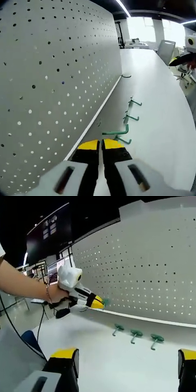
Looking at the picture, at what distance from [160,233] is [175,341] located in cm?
31.7

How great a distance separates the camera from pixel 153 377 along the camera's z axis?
0.542ft

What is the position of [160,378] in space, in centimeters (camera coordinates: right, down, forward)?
(11.8, 18.1, 15.3)

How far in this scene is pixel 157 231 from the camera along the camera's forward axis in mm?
246

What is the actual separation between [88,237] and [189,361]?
53.0cm

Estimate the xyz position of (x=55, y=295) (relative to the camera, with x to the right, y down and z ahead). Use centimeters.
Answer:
(-15.1, 0.2, 37.0)

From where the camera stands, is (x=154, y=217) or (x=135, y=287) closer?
(x=154, y=217)

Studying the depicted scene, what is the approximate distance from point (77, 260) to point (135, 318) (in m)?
0.415

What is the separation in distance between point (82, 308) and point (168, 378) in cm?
59.6

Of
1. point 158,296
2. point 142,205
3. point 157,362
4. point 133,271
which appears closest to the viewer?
point 157,362

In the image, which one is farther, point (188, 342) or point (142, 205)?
point (142, 205)

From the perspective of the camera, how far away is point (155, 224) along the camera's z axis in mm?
241

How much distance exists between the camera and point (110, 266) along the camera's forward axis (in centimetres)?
42.2

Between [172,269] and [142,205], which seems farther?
[142,205]

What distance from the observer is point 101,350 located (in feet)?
0.999

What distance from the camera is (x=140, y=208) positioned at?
6.976 feet

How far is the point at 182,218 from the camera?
0.583 ft

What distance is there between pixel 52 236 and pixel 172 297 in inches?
34.71

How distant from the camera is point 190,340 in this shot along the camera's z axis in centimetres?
20.7

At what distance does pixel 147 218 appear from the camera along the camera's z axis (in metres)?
0.251

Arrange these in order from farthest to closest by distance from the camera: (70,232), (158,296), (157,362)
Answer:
(70,232) > (158,296) > (157,362)

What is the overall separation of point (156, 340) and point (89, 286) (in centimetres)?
40.9

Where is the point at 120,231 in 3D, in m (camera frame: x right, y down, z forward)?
(0.065, -0.219, 0.335)
